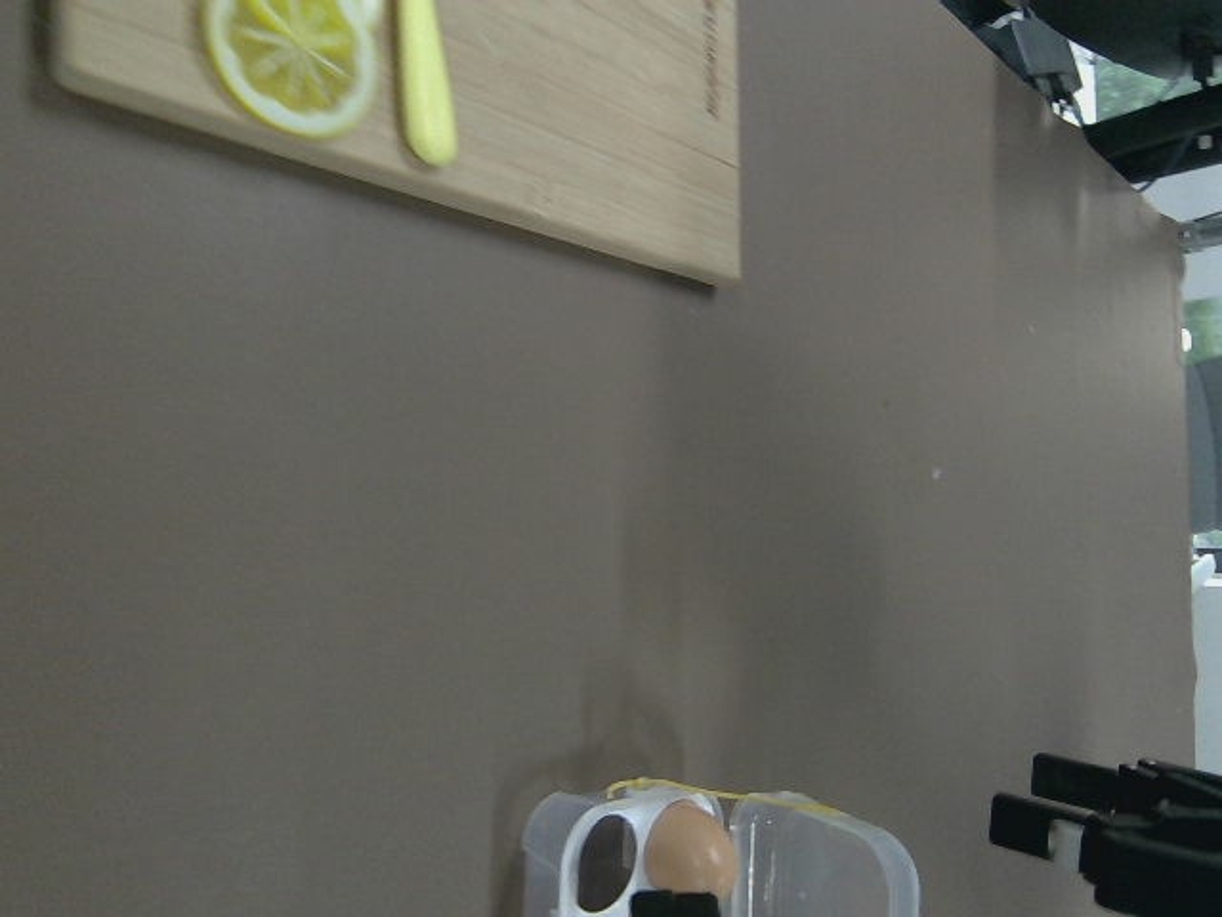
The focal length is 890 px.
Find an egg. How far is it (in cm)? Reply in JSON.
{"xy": [690, 849], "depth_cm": 39.8}
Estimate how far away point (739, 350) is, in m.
0.52
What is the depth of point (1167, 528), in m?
1.11
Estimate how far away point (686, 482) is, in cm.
48.5
